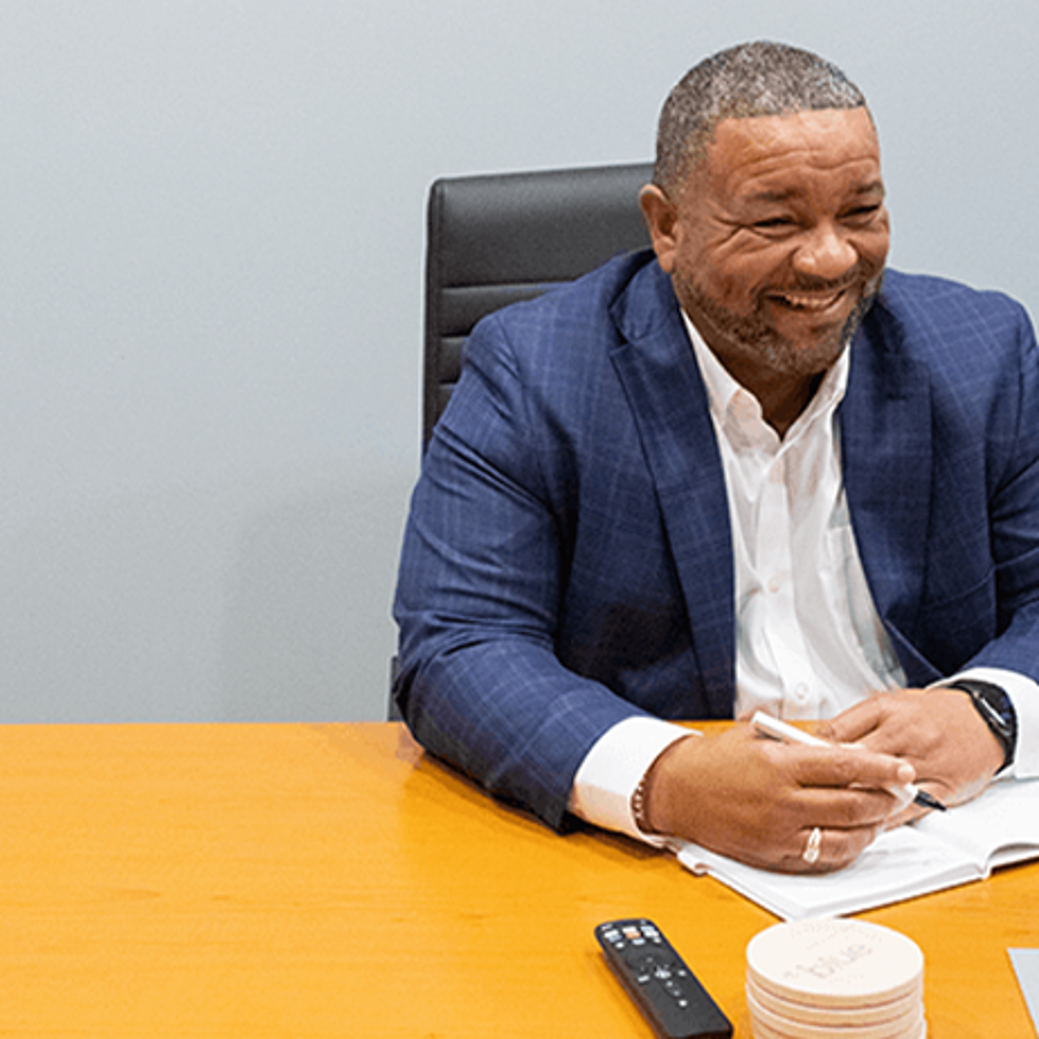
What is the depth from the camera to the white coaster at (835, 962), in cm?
82.2
